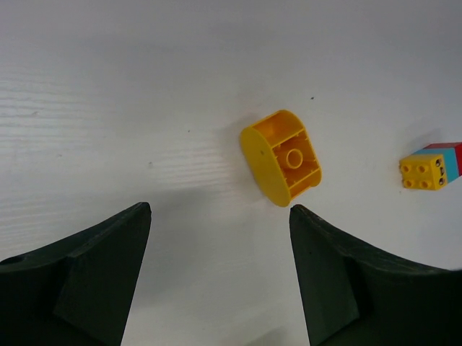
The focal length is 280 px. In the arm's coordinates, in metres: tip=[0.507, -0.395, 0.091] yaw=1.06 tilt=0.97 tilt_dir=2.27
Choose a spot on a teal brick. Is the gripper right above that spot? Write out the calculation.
Teal brick: pixel (448, 153)
Going straight down, the gripper lands at: (187, 201)
Gap right in the picture ≈ 0.242 m
Gap up in the picture ≈ 0.041 m
Picture right, in the arm's axes = (cos(yaw), sin(yaw)) = (cos(1.06), sin(1.06)) = (0.489, 0.872)
Picture up, in the arm's axes = (-sin(yaw), cos(yaw)) = (-0.872, 0.489)
Move = gap right × picture right + gap up × picture up = 0.242 × (0.489, 0.872) + 0.041 × (-0.872, 0.489) = (0.083, 0.231) m
Target = tip + move = (0.507, -0.395) + (0.083, 0.231) = (0.590, -0.164) m
Distance to move = √(0.083² + 0.231²) = 0.245 m
Lined up (within 0.02 m)? 0.245 ≥ 0.02, so no
